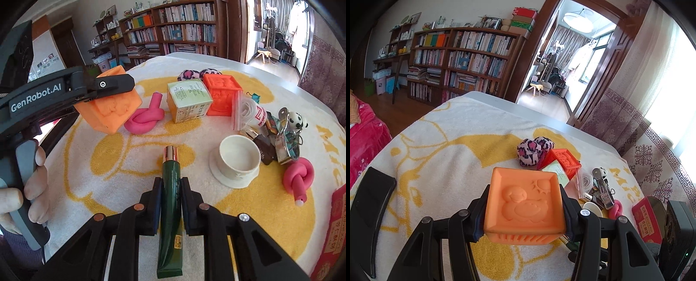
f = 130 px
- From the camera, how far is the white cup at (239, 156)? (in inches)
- The depth of the white cup at (239, 156) is 5.5 in.
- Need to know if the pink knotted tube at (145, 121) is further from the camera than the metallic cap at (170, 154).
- yes
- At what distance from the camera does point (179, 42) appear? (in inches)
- The estimated depth of point (179, 42) from the camera is 46.2 in.
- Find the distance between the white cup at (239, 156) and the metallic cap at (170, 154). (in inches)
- The metallic cap at (170, 154) lies at a distance from the white cup at (239, 156) of about 3.2 in.
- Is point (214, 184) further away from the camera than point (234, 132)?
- no
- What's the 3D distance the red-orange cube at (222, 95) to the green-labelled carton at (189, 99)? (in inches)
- Going straight from the red-orange cube at (222, 95) to the green-labelled carton at (189, 99) covers 2.2 in.
